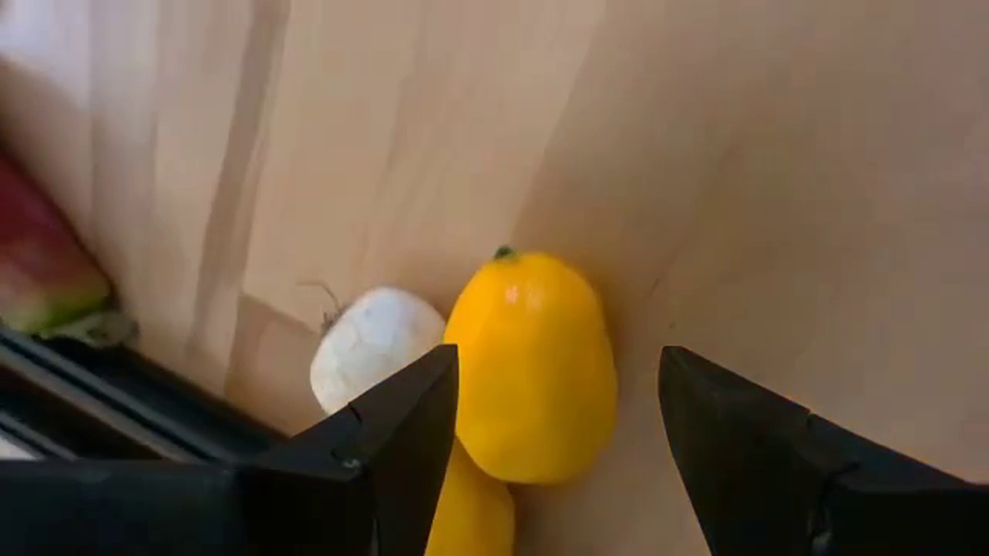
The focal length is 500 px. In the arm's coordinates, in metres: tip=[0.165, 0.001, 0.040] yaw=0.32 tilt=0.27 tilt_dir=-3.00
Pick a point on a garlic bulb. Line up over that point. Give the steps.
Garlic bulb: pixel (376, 348)
Spot straight below the gripper: (564, 322)
Gap right in the image ≈ -0.059 m
Gap up in the image ≈ -0.015 m
Image right, in the arm's axes = (cos(yaw), sin(yaw)) = (cos(0.32), sin(0.32)) = (0.949, 0.315)
Image up, in the arm's axes = (-sin(yaw), cos(yaw)) = (-0.315, 0.949)
Move = gap right · image right + gap up · image up = -0.059 · (0.949, 0.315) + (-0.015) · (-0.315, 0.949) = (-0.051, -0.033) m
Target = tip + move = (0.165, 0.001) + (-0.051, -0.033) = (0.114, -0.032) m
Distance to move = √((-0.051)² + (-0.033)²) = 0.061 m
Lined up before the move (within 0.02 m)? 0.061 ≥ 0.02, so no
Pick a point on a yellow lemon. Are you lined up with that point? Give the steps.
Yellow lemon: pixel (530, 368)
Spot straight below the gripper: (564, 322)
Gap right in the image ≈ -0.008 m
Gap up in the image ≈ -0.011 m
Image right, in the arm's axes = (cos(yaw), sin(yaw)) = (cos(0.32), sin(0.32)) = (0.949, 0.315)
Image up, in the arm's axes = (-sin(yaw), cos(yaw)) = (-0.315, 0.949)
Move = gap right · image right + gap up · image up = -0.008 · (0.949, 0.315) + (-0.011) · (-0.315, 0.949) = (-0.004, -0.013) m
Target = tip + move = (0.165, 0.001) + (-0.004, -0.013) = (0.161, -0.012) m
Distance to move = √((-0.004)² + (-0.013)²) = 0.014 m
Lined up (within 0.02 m)? 0.014 < 0.02, so yes
